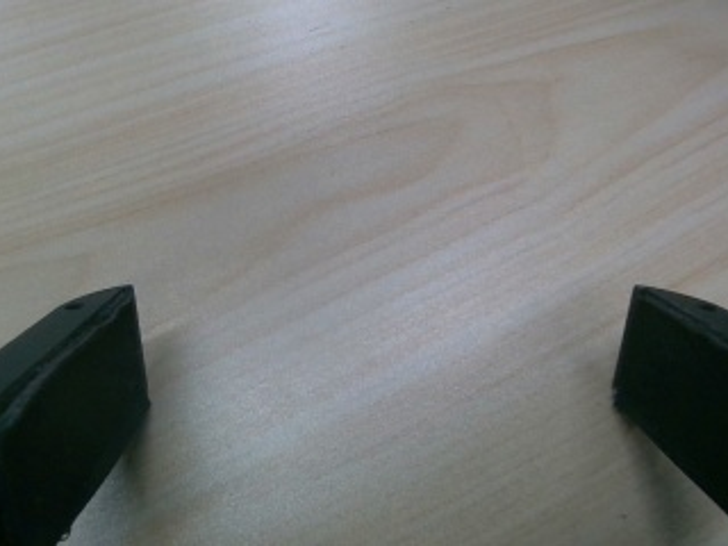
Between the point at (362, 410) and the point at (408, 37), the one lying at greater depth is the point at (408, 37).
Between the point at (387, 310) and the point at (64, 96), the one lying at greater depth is the point at (64, 96).
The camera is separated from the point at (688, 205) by 12.5 cm.
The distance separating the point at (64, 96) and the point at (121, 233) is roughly 4.9 cm.
